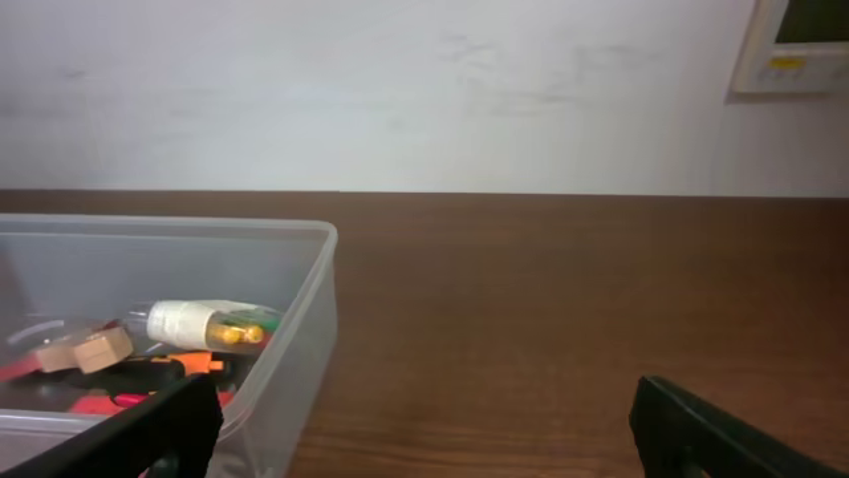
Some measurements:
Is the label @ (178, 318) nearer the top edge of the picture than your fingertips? Yes.
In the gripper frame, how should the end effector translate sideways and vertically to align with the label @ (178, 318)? It's 17.0 cm left and 10.4 cm down in the gripper's frame.
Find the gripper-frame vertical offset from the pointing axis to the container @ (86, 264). The gripper should go 10.1 cm down.
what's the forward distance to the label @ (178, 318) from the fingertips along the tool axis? 17.5 cm from the fingertips.
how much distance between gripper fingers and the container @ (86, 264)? 39.1 cm.
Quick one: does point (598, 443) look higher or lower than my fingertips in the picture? In the picture, point (598, 443) appears lower than the fingertips.
